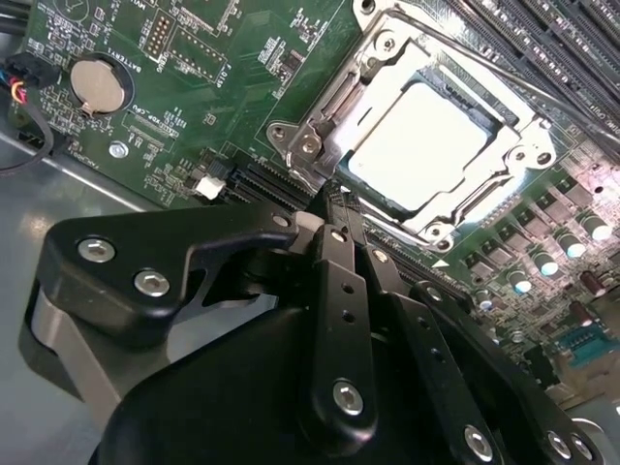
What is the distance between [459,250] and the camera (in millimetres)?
186

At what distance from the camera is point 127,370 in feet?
0.212

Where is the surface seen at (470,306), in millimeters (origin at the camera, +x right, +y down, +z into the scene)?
(83, 39, 196)

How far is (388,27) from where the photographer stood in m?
0.128

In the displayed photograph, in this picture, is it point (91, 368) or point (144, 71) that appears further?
point (144, 71)

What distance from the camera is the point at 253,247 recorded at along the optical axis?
0.102m

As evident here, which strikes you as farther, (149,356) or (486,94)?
(486,94)

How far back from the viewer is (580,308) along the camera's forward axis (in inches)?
7.80

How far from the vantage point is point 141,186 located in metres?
0.174

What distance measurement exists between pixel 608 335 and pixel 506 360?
15.5 cm

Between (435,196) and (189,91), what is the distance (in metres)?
0.108

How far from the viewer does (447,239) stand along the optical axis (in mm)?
182

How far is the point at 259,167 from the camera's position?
0.534ft

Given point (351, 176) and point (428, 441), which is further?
point (351, 176)

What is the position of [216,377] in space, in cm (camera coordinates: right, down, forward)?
(-1.5, 2.4, 6.3)

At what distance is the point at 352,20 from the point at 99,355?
0.413 ft

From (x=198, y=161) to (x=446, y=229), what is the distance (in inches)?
4.47

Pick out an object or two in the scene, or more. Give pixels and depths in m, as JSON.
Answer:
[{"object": "cpu cover", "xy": [504, 116], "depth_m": 0.149}]
